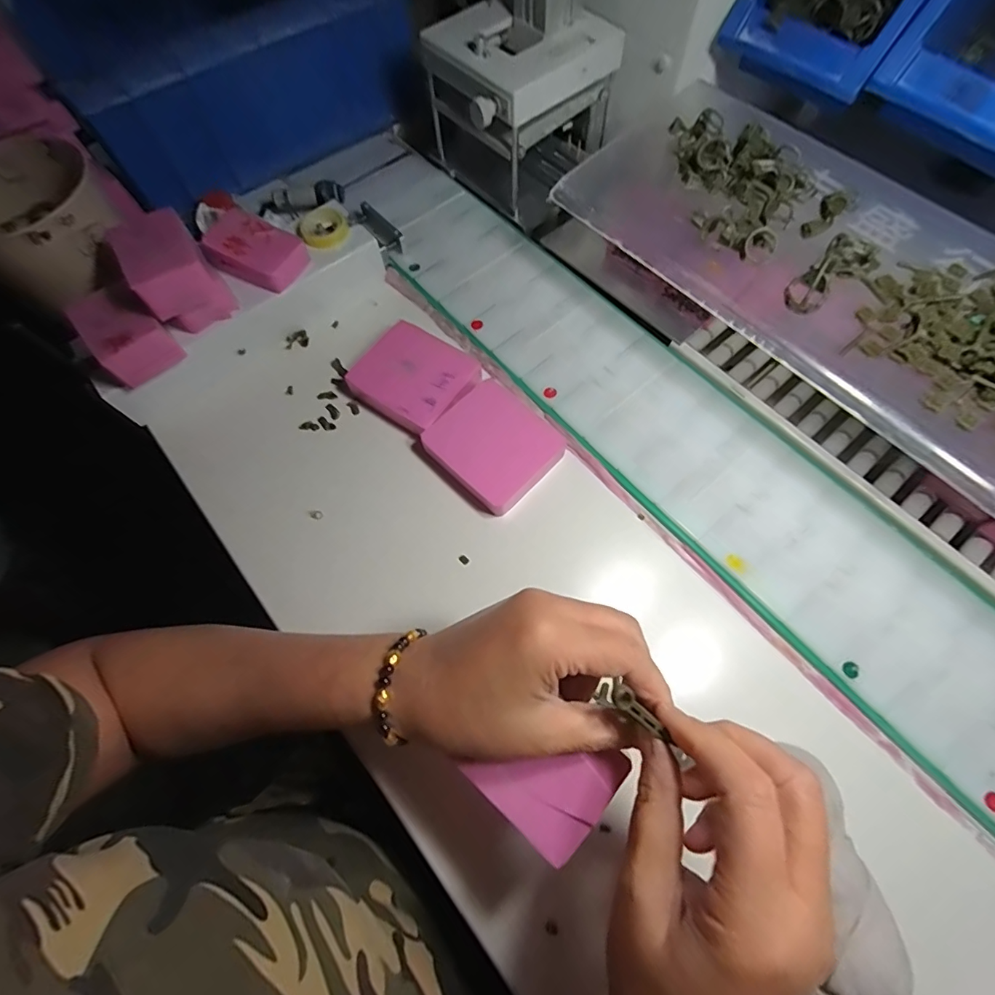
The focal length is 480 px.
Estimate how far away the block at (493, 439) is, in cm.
37.9
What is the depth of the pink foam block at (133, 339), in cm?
36.7
